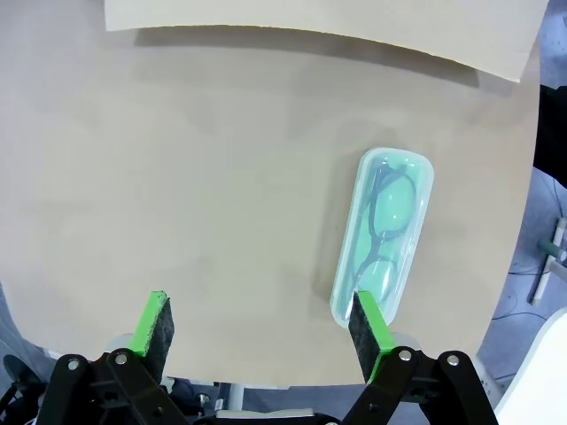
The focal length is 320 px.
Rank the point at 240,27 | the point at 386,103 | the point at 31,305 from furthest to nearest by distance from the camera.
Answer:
the point at 31,305, the point at 386,103, the point at 240,27

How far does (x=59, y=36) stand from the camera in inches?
8.29

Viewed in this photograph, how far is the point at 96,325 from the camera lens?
0.977 ft

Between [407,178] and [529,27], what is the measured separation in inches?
6.78

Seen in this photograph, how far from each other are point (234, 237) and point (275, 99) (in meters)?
0.12

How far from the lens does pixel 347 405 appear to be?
4.956ft

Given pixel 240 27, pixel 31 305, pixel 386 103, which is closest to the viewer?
pixel 240 27

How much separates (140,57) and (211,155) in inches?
4.15

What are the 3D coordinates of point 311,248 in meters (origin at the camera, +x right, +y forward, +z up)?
(0.024, 0.277, -0.026)

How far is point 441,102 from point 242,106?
0.17 meters

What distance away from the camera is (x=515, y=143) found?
25.3 cm

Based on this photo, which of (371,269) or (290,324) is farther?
(290,324)

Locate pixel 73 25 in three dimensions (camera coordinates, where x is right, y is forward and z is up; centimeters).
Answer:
(-19.4, 20.8, 17.8)

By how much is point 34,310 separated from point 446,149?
48.1 cm

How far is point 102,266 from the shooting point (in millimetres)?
277

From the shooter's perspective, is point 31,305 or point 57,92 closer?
point 57,92

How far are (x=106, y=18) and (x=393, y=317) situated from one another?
1.208 feet

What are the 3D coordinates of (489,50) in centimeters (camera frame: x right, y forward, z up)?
(15.9, 18.7, 13.1)

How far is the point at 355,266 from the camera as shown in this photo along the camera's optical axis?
0.26 metres

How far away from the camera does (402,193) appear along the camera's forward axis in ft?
0.80

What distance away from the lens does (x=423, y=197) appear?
256mm

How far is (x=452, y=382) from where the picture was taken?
77 millimetres

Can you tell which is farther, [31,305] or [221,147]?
[31,305]
